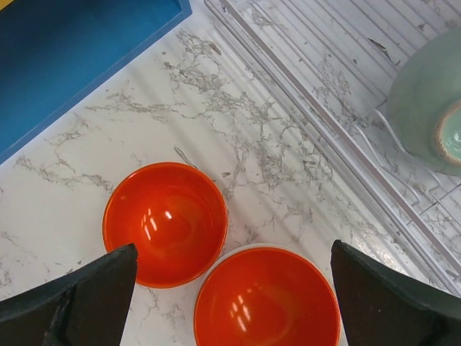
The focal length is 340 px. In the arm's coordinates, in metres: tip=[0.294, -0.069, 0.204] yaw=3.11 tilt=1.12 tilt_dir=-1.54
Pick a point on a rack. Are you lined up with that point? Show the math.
Rack: pixel (329, 58)
Going straight down, the gripper lands at: (257, 271)
Offset right in the image: about 0.082 m
Offset up in the image: about 0.235 m
Image right, in the arm's axes = (cos(yaw), sin(yaw)) = (cos(3.11), sin(3.11)) = (-1.000, 0.032)
Image up, in the arm's axes = (-sin(yaw), cos(yaw)) = (-0.032, -1.000)
Move = offset right * image right + offset up * image up = 0.082 * (-1.000, 0.032) + 0.235 * (-0.032, -1.000) = (-0.090, -0.232) m
Target = tip + move = (0.294, -0.069) + (-0.090, -0.232) = (0.204, -0.301) m
Distance to move = sqrt((-0.090)^2 + (-0.232)^2) = 0.249 m
Lined up (within 0.02 m)? 0.249 >= 0.02, so no
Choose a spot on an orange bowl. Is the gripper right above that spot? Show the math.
Orange bowl: pixel (167, 208)
Going straight down, the gripper lands at: (257, 271)
Offset right in the image: about -0.087 m
Offset up in the image: about 0.062 m
Image right, in the arm's axes = (cos(yaw), sin(yaw)) = (cos(3.11), sin(3.11)) = (-1.000, 0.032)
Image up, in the arm's axes = (-sin(yaw), cos(yaw)) = (-0.032, -1.000)
Move = offset right * image right + offset up * image up = -0.087 * (-1.000, 0.032) + 0.062 * (-0.032, -1.000) = (0.085, -0.065) m
Target = tip + move = (0.294, -0.069) + (0.085, -0.065) = (0.379, -0.134) m
Distance to move = sqrt(0.085^2 + (-0.065)^2) = 0.107 m
Lined up (within 0.02 m)? 0.107 >= 0.02, so no
